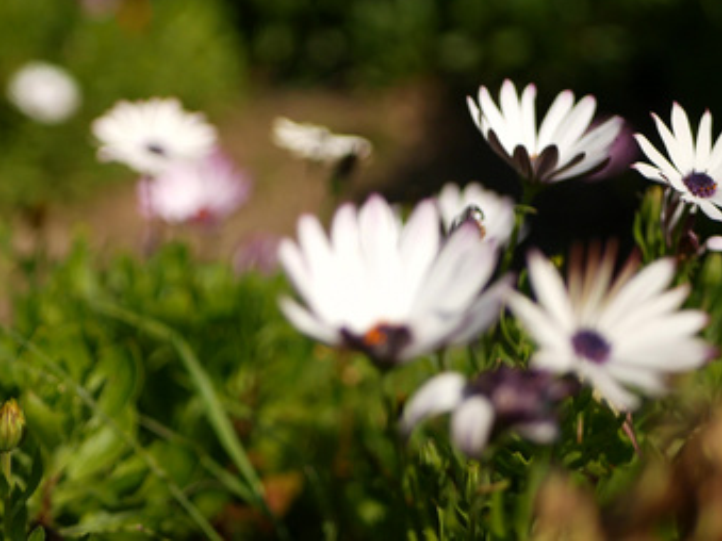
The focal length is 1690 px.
Which is nearer in depth, the surface at column 614, row 324 or the pink flower at pixel column 194, row 190?
a: the surface at column 614, row 324
b: the pink flower at pixel column 194, row 190
Answer: a
Answer this for the image: the surface at column 292, row 382 closer to the camera than the blurred white flower at pixel column 390, row 282?
a: No
b: Yes
Answer: a
Give the depth of the surface at column 307, row 386 relative to the camera.
a: 0.728 metres
b: 0.508 metres
Answer: a
Estimate the camera's range to the surface at column 697, row 167.
a: 0.922 metres
b: 0.502 metres
Answer: b
